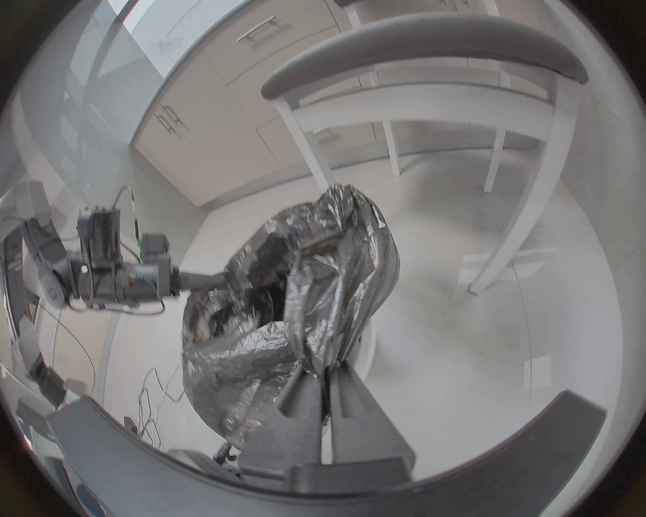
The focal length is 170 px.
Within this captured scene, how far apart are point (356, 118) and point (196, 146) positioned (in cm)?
93.0

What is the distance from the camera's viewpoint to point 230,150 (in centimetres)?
69.6

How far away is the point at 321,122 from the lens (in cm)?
20.7

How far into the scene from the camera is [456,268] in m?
0.362

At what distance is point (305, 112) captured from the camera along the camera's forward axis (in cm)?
20.2

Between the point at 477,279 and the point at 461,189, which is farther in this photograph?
the point at 461,189

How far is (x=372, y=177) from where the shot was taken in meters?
0.652

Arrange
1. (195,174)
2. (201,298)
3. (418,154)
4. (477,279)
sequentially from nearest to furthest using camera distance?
(201,298) < (477,279) < (418,154) < (195,174)

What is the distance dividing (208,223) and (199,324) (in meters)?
1.140

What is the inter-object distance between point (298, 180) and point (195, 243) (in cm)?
80.1

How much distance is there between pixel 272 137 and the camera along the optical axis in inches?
24.90

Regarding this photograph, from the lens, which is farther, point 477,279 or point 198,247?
point 198,247

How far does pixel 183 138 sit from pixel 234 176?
0.350 meters

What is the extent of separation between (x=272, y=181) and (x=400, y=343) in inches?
37.68

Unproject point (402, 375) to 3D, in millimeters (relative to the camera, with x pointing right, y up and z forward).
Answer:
(168, -241, 302)

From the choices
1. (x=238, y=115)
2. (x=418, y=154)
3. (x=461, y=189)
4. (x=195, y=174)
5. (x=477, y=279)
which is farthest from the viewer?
(x=195, y=174)

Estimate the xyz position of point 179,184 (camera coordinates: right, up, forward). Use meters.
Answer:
(-0.941, 0.494, 0.891)

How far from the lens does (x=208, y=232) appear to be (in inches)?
39.55

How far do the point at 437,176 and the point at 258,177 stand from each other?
0.825m

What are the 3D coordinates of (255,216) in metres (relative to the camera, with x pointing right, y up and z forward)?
(-0.344, 0.218, 0.844)

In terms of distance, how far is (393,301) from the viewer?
0.390 metres

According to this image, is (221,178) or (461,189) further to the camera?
(221,178)

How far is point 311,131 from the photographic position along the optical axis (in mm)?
233
